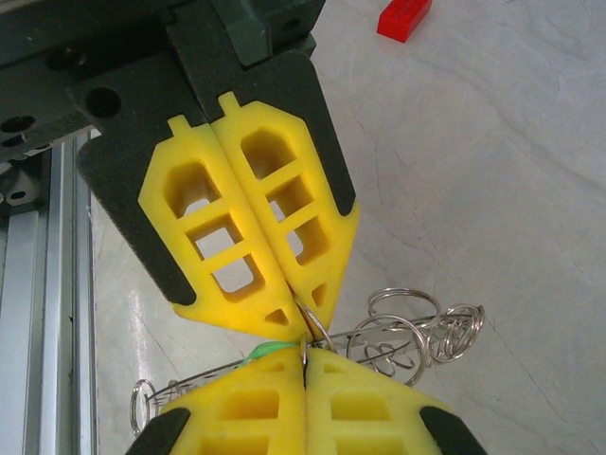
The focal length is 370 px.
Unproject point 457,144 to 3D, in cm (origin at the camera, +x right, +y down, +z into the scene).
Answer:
(13.3, -7.1, 31.1)

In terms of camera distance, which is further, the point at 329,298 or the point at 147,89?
the point at 329,298

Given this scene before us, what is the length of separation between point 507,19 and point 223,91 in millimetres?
434

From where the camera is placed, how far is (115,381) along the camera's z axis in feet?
0.752

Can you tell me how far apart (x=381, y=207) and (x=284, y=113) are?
215mm

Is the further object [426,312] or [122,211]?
[426,312]

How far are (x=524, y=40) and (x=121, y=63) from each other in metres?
0.425

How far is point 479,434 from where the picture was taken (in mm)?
213

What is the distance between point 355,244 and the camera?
0.270m

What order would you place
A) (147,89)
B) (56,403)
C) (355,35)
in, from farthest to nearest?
(355,35)
(56,403)
(147,89)

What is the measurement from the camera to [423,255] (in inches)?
10.43

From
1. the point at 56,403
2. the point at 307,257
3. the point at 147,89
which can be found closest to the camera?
the point at 147,89

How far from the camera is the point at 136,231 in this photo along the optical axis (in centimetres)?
7.4

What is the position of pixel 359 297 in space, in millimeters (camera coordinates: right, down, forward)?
(41, 46, 252)

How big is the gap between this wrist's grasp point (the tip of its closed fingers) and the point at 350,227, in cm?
3.7

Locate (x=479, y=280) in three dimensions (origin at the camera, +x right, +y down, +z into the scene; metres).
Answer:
(0.125, 0.035, 0.256)

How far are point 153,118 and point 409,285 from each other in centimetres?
21.9

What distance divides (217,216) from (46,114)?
43 mm

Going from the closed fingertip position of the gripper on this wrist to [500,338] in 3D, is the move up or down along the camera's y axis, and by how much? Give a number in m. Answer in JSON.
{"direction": "down", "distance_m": 0.036}

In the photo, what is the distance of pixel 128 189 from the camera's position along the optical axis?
7.1cm

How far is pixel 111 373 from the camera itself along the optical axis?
0.232 metres

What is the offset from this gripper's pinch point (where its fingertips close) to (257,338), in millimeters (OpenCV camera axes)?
(-28, 36, 147)

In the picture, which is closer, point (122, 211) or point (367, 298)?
point (122, 211)

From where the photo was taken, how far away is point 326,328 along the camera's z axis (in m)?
0.099

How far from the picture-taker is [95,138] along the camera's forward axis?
0.070 m

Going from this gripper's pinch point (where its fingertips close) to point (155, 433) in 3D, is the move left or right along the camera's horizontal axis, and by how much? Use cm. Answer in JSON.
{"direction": "left", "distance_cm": 2.4}

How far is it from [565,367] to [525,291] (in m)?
0.050
